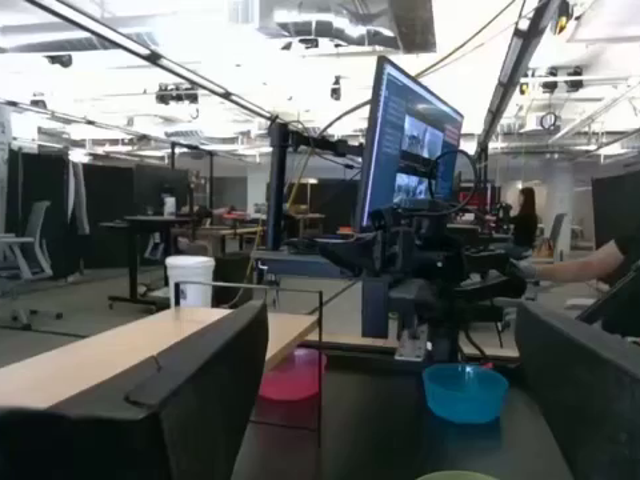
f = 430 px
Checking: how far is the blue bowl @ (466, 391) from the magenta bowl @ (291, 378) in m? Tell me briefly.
0.259 m or so.
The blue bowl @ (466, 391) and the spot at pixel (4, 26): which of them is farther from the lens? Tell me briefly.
The spot at pixel (4, 26) lies farther out.
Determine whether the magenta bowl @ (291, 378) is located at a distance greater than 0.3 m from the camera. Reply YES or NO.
YES
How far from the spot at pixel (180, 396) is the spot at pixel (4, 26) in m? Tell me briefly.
It comes to 5.471 m.
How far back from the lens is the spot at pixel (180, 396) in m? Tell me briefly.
Close to 0.066 m.
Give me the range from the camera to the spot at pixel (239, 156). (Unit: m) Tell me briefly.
Close to 4.901 m.
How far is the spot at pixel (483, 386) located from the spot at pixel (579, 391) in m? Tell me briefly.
Straight line: 0.595 m.
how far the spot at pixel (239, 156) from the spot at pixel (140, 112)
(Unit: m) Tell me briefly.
1.240 m or so.
